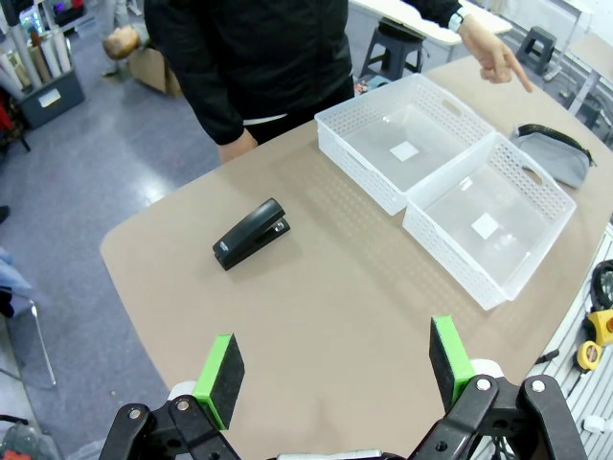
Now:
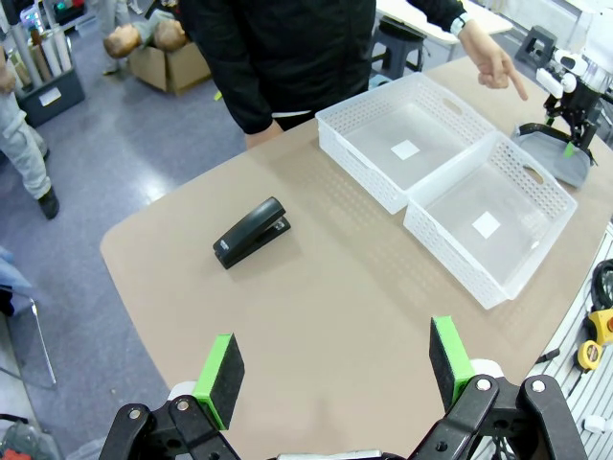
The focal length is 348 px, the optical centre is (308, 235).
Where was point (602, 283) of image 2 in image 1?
[602, 283]
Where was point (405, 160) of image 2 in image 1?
[404, 161]
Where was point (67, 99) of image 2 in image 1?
[66, 100]
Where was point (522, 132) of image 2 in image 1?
[521, 133]
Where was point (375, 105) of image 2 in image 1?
[374, 107]
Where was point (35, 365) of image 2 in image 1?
[35, 366]
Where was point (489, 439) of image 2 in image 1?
[489, 439]
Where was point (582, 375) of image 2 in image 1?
[582, 375]
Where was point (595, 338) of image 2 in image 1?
[594, 339]
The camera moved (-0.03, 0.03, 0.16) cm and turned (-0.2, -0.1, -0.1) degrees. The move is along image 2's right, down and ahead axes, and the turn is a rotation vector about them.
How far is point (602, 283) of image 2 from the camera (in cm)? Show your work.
Same point in image 1: (602, 283)
Lens distortion: too large to triangulate
Depth by eye ≈ 62.6 cm
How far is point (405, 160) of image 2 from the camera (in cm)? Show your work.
Same point in image 1: (404, 161)
Lens distortion: small
Corrected for the turn = (404, 161) rotated by (0.2, 0.1, 0.1) degrees = (405, 160)
Shift in x = 405 - 405 = 0 px, too small to triangulate
Depth by eye ≈ 62.2 cm
